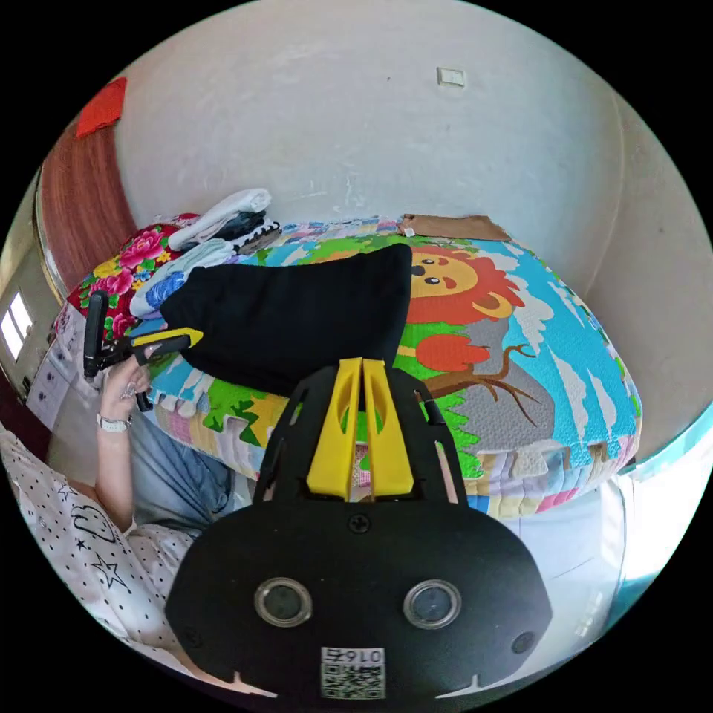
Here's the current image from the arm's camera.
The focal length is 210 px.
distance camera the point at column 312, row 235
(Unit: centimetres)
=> 89.4
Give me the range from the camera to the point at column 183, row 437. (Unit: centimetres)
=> 34.0
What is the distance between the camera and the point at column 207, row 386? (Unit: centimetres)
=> 32.3
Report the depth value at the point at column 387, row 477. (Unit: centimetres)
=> 6.1
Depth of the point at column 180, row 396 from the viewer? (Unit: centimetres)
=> 32.0
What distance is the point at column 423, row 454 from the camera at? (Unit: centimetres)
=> 6.7
